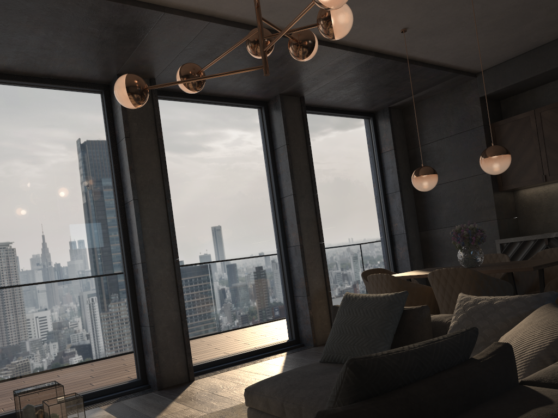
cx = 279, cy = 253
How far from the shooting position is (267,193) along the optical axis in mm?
5802

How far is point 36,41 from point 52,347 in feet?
8.37

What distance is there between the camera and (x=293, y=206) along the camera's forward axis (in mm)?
5651

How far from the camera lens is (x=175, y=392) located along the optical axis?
4325 millimetres

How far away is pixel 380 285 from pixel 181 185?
7.96 ft

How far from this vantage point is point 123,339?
464 centimetres

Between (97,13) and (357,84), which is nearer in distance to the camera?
(97,13)

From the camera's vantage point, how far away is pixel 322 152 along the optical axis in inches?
252

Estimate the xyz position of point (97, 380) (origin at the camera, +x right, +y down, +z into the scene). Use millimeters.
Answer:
(-1682, 1186, 4467)

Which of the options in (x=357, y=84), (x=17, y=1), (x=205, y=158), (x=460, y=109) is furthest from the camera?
(x=460, y=109)

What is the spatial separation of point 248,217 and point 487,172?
8.73ft

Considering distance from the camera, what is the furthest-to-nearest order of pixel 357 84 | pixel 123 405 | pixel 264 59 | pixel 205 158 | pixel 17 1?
pixel 357 84, pixel 205 158, pixel 123 405, pixel 17 1, pixel 264 59

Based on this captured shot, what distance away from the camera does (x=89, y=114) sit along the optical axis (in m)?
4.65

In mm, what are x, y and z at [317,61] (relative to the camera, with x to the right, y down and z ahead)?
(390, -1946, 4890)

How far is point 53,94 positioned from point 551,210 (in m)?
5.74

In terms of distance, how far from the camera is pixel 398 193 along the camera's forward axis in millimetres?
6796

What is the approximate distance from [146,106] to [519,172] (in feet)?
14.5

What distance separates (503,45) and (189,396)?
4.88 meters

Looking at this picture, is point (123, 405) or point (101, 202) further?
point (101, 202)

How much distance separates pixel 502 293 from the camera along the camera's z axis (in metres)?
3.39

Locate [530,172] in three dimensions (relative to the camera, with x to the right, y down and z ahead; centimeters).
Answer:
(301, -96, 577)

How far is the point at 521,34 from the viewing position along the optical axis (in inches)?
197

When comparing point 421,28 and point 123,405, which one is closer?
point 123,405
